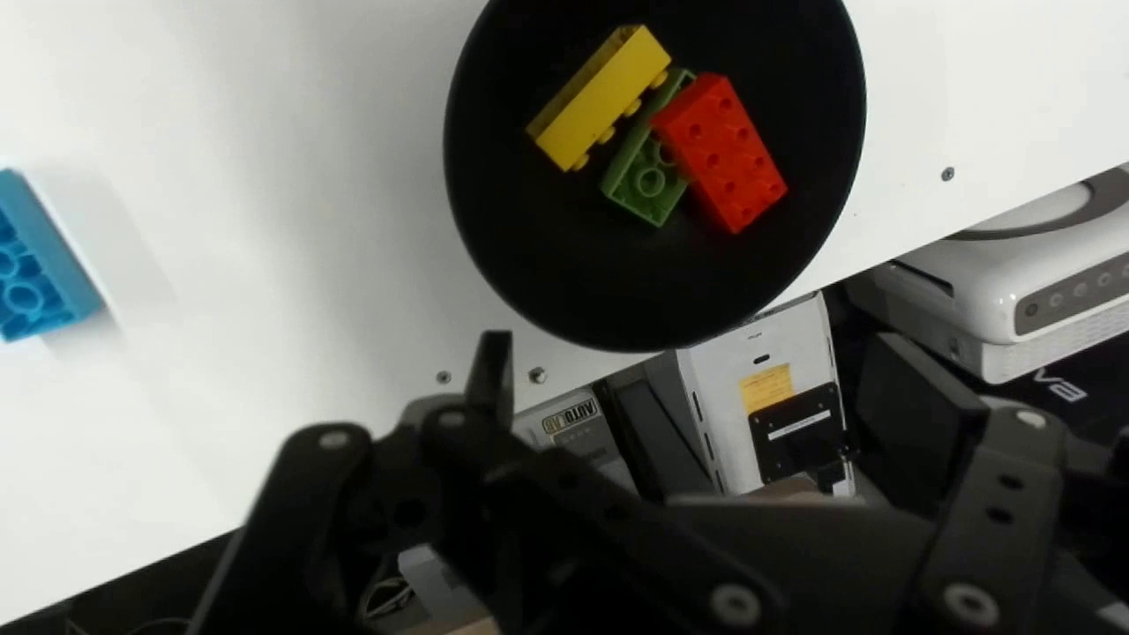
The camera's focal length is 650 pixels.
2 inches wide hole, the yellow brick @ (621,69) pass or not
yes

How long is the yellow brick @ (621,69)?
It's 2.6 inches long.

